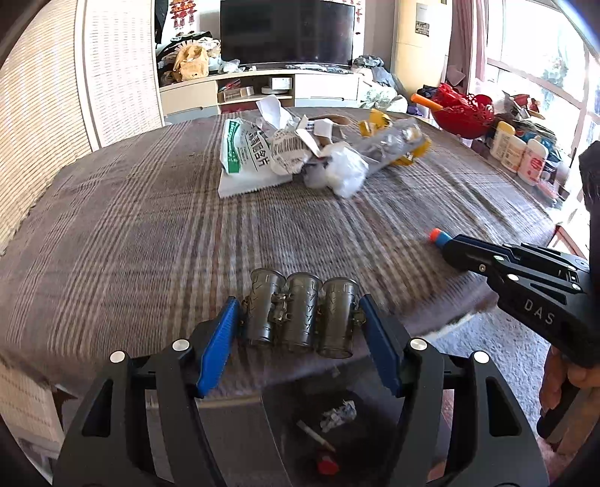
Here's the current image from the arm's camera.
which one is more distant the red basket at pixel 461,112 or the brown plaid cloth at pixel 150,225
red basket
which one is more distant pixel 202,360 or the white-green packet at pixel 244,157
white-green packet at pixel 244,157
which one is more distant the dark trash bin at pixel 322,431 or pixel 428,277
pixel 428,277
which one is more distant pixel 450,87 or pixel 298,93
pixel 298,93
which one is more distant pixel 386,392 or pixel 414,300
pixel 414,300
